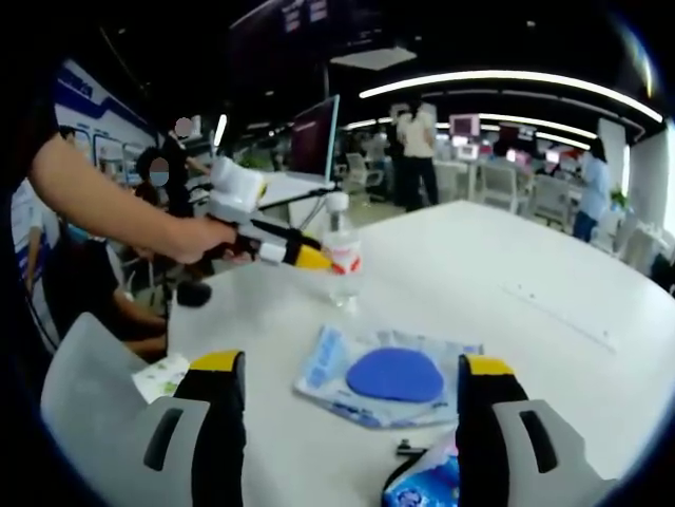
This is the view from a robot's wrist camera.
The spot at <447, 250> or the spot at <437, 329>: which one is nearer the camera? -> the spot at <437, 329>
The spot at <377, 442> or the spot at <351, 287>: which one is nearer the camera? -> the spot at <377, 442>
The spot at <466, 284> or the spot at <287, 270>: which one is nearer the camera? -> the spot at <466, 284>
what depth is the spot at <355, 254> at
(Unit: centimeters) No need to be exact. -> 31 centimetres
